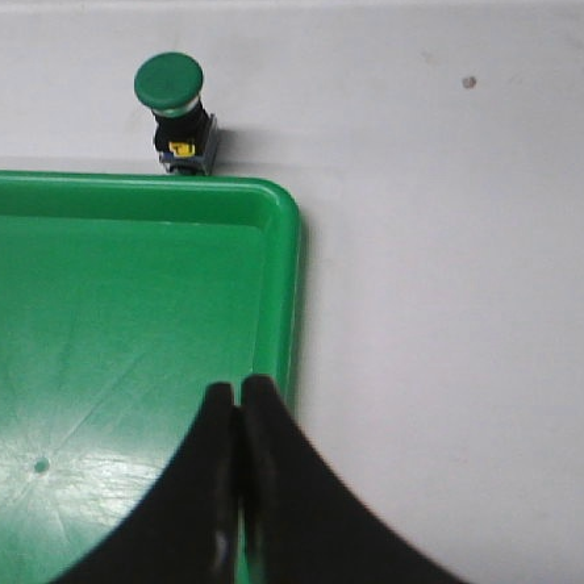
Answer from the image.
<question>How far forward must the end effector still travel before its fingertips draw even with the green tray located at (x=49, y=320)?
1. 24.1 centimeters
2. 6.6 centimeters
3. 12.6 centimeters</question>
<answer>1</answer>
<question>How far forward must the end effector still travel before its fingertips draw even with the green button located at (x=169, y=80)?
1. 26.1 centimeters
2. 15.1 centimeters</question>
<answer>1</answer>
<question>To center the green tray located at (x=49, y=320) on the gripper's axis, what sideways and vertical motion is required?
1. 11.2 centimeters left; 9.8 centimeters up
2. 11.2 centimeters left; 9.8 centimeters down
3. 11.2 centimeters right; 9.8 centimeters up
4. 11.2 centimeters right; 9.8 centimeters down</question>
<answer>2</answer>
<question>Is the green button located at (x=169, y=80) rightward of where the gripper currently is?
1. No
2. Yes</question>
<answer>1</answer>
